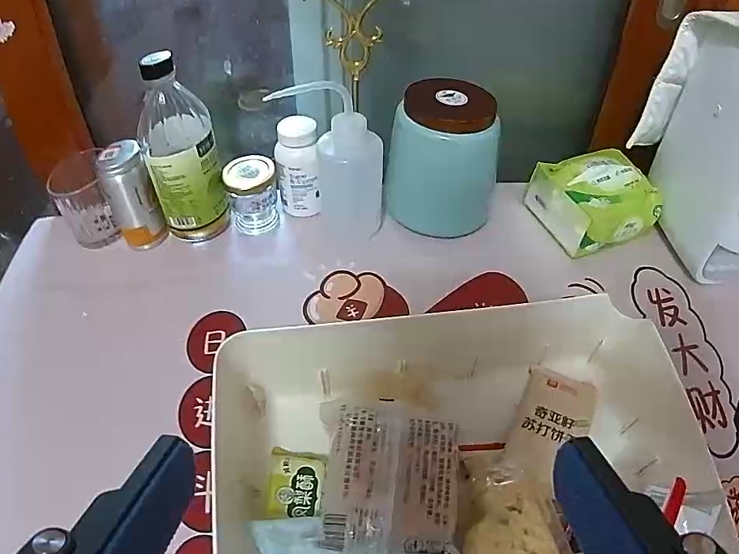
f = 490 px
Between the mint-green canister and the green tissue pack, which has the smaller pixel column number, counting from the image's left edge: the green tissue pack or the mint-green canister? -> The mint-green canister.
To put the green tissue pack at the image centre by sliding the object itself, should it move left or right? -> Left.
